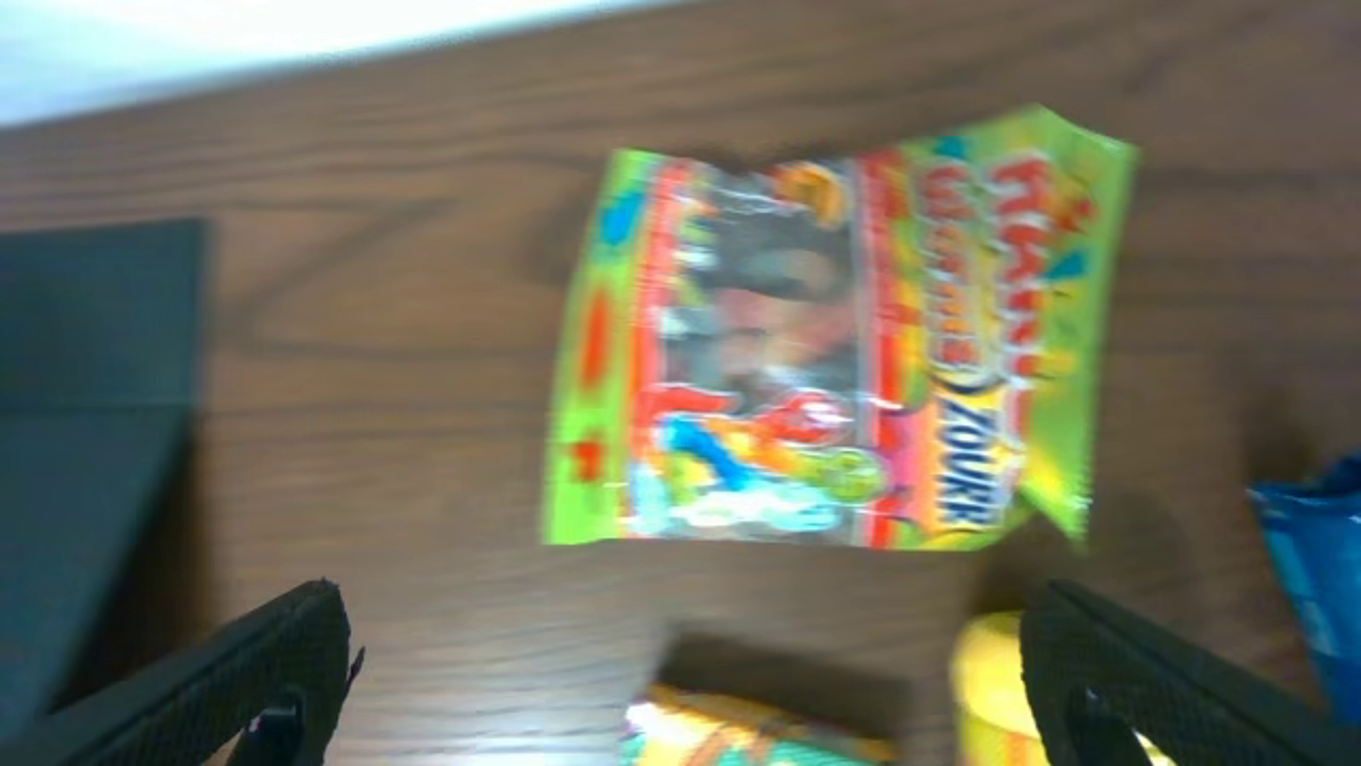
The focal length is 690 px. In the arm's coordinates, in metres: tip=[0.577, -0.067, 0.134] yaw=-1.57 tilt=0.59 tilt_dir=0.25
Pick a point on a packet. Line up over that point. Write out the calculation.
Packet: pixel (838, 309)
Spot straight below the gripper: (742, 547)
Gap right in the image ≈ 0.031 m
Gap up in the image ≈ 0.074 m
Image right, in the arm's axes = (cos(yaw), sin(yaw)) = (cos(-1.57), sin(-1.57)) = (0.001, -1.000)
Image up, in the arm's axes = (-sin(yaw), cos(yaw)) = (1.000, 0.001)
Move = gap right × image right + gap up × image up = 0.031 × (0.001, -1.000) + 0.074 × (1.000, 0.001) = (0.074, -0.031) m
Target = tip + move = (0.577, -0.067) + (0.074, -0.031) = (0.651, -0.098) m
Length of the move = √(0.074² + (-0.031)²) = 0.080 m
Lined up before moving (within 0.02 m)? 0.080 ≥ 0.02, so no
